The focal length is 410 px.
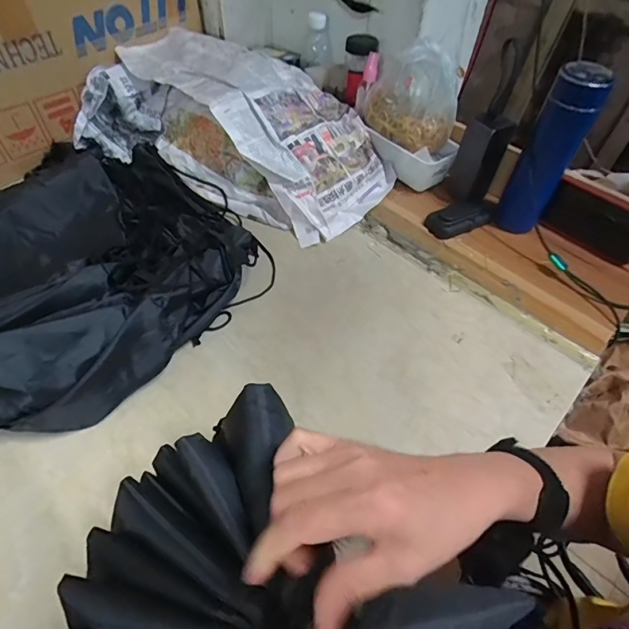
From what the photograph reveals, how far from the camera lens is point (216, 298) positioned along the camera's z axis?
1.707 feet

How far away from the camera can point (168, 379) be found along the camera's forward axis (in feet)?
1.571

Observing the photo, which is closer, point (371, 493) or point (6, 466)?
point (371, 493)

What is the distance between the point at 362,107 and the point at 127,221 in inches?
16.98

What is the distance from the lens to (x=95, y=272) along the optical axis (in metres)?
0.439

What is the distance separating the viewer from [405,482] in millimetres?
212

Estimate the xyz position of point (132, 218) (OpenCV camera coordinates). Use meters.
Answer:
(-0.279, -0.147, 0.630)

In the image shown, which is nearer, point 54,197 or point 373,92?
point 54,197

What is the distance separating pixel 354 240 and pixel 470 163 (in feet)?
0.710

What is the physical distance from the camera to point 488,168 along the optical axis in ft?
2.067

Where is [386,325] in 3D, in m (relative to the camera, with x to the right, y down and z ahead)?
(0.094, 0.015, 0.538)

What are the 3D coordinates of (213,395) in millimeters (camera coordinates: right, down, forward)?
(-115, 92, 469)

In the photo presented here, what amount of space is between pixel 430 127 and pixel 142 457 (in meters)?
0.600

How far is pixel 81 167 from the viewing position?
0.655m

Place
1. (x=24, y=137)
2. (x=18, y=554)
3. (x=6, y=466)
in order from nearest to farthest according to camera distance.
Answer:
(x=18, y=554) → (x=6, y=466) → (x=24, y=137)

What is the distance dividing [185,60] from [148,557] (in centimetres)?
71.2

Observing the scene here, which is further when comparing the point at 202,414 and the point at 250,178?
the point at 250,178

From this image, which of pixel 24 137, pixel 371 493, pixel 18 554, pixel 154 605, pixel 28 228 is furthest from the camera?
pixel 24 137

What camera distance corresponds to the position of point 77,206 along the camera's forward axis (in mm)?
624

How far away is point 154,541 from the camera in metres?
0.263

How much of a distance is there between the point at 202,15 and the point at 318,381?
0.724 m

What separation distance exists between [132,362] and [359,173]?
1.434ft

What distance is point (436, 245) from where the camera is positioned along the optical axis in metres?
0.624
